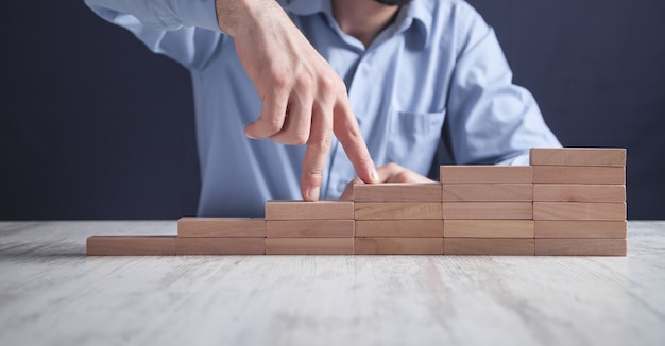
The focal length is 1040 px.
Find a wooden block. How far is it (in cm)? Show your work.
Pixel: (578, 156)
Endpoints: (529, 156), (625, 156)
Apparent span = 625 - 529 = 96 px
Physical span ≈ 7.5 cm
Distance = focal length × physical span / apparent span = 1040 × 7.5 / 96 = 81.2 cm
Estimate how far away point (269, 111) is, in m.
0.805
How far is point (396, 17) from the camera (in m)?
1.159
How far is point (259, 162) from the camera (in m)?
1.157
